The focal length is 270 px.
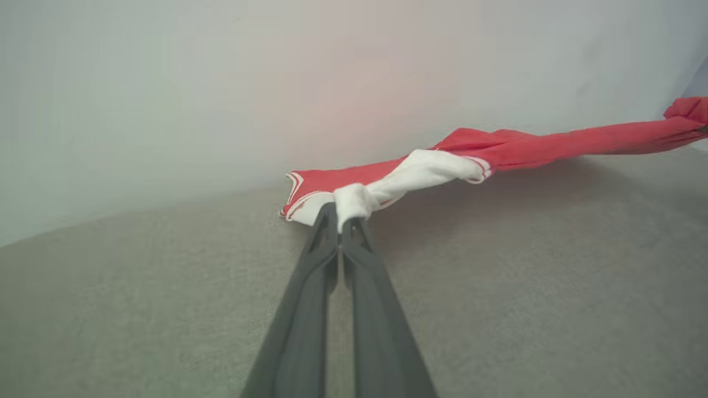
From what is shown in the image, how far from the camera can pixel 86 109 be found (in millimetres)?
381

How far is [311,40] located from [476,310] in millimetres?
414

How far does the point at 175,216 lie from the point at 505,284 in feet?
1.153

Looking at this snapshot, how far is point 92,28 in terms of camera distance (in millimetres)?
335

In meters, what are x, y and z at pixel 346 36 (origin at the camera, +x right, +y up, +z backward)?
(-0.012, 0.240, -0.424)

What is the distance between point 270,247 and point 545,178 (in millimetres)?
337

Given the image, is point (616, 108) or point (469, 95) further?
point (616, 108)

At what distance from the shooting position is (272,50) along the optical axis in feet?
1.332

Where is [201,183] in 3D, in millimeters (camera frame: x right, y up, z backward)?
(-276, 10, -485)

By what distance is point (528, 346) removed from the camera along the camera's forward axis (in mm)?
174

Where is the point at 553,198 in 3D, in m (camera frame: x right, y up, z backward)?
(0.226, -0.010, -0.304)

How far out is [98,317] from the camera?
20.4 centimetres

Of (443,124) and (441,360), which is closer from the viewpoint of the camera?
(441,360)

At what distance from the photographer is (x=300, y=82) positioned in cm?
44.0

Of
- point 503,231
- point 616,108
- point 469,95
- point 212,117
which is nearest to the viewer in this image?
point 503,231

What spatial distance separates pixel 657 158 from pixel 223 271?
0.576 m

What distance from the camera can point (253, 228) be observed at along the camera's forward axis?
286mm

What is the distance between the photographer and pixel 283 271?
0.763ft

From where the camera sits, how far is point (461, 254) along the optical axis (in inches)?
9.45

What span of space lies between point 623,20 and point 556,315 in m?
0.719

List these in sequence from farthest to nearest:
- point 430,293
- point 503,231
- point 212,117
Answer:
point 212,117
point 503,231
point 430,293

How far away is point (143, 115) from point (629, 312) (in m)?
0.604

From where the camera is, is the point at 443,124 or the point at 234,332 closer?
the point at 234,332
